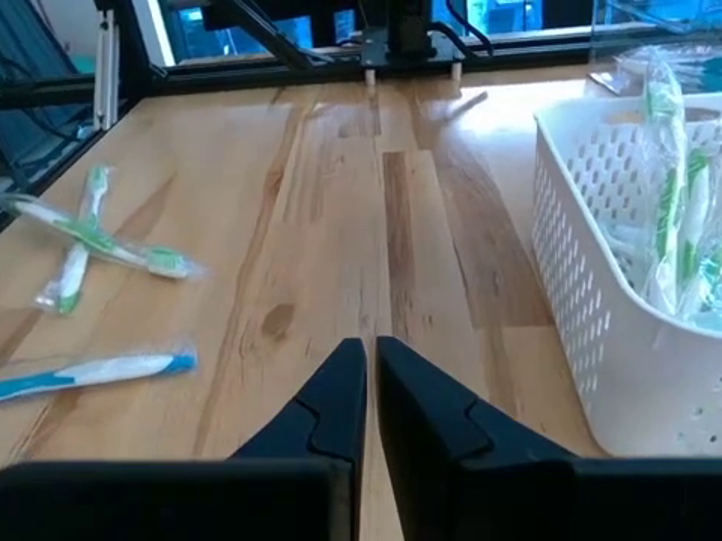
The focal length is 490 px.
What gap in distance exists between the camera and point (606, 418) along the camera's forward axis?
196 mm

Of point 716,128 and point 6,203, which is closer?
point 716,128

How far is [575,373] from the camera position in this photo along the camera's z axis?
22.8cm

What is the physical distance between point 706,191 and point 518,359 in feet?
0.42

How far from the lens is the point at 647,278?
0.705ft

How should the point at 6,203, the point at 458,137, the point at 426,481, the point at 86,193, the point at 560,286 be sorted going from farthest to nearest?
1. the point at 458,137
2. the point at 86,193
3. the point at 6,203
4. the point at 560,286
5. the point at 426,481

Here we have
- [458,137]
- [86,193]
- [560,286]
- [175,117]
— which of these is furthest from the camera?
[175,117]

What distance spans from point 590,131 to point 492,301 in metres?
0.12

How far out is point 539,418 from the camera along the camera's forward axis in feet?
0.73

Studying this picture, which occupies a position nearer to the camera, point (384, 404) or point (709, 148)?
point (384, 404)

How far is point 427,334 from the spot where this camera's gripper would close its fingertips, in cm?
16.2

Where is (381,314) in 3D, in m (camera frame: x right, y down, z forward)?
(0.011, 0.025, 0.281)

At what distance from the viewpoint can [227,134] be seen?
0.51 meters

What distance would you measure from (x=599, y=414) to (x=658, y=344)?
0.06 m

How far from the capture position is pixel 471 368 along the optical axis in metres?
0.25

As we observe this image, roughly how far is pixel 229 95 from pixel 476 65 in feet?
1.02

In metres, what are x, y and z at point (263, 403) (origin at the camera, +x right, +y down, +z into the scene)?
(-0.047, 0.065, 0.235)

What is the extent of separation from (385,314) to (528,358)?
0.08m

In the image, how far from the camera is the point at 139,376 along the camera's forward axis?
247 millimetres

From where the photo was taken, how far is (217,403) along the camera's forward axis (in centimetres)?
23.6

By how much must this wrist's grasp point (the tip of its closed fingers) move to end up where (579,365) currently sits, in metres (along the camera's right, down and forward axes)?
(0.093, 0.024, 0.112)

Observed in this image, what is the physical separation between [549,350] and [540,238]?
0.07 m

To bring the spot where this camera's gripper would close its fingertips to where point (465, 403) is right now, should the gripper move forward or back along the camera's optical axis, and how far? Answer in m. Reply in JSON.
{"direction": "back", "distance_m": 0.037}

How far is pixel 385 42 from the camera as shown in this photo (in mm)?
650

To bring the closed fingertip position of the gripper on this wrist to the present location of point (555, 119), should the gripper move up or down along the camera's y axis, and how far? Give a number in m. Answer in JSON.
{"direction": "up", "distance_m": 0.106}

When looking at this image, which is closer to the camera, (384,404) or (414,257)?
(384,404)

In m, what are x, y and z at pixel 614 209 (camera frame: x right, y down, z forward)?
(0.161, -0.039, 0.321)
